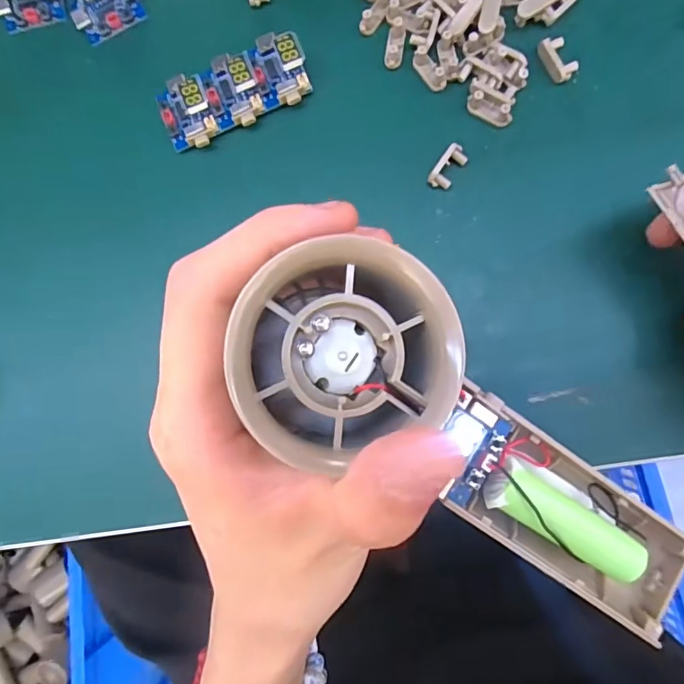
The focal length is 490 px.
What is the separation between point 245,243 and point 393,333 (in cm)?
4.3

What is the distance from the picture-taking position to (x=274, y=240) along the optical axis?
0.12 metres

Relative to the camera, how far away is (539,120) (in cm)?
20.6

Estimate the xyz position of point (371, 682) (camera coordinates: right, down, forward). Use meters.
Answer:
(0.019, 0.219, 0.317)

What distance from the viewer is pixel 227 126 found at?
21.6 cm

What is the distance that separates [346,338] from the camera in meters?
0.13

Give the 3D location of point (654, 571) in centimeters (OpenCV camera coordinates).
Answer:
(10.3, 7.6, 16.2)

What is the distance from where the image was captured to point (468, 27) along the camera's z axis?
0.20 meters

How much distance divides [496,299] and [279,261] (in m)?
0.12

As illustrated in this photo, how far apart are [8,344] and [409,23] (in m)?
0.24

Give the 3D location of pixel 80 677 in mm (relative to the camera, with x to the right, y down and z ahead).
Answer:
(-293, 375, 551)

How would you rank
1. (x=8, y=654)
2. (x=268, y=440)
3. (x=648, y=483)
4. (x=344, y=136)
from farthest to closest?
(x=8, y=654)
(x=648, y=483)
(x=344, y=136)
(x=268, y=440)

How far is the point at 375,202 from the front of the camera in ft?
0.69

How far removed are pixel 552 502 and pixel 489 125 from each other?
0.15m

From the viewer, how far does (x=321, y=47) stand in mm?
219

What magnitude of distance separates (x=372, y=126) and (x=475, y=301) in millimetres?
89

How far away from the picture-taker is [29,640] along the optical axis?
30.10 inches

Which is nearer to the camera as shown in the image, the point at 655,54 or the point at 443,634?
the point at 655,54

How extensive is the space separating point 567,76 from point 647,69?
0.03 metres

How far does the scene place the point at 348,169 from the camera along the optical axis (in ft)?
0.71

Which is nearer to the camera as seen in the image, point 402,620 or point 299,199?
point 299,199

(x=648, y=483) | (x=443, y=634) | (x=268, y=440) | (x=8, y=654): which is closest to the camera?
(x=268, y=440)

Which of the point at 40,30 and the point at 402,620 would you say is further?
the point at 402,620
